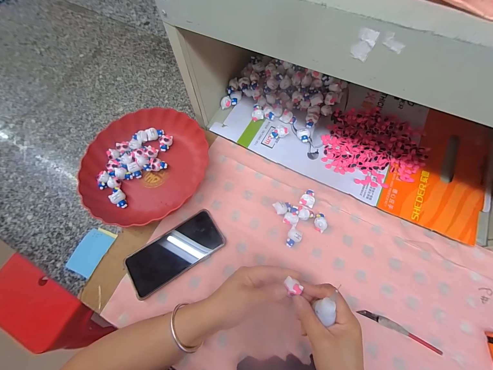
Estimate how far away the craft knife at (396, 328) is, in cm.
32.9
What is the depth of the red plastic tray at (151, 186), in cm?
42.8
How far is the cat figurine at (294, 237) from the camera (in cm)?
37.1
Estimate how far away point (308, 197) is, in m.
0.397
